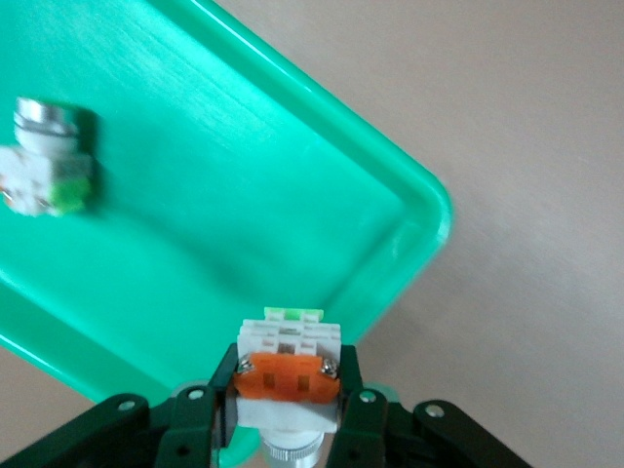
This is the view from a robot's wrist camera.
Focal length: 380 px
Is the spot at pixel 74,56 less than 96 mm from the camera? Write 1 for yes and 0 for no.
0
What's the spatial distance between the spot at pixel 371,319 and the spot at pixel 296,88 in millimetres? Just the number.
137
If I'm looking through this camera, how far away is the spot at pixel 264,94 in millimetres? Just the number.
215
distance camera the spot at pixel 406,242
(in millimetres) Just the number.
226
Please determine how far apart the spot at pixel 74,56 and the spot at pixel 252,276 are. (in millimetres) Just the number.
165
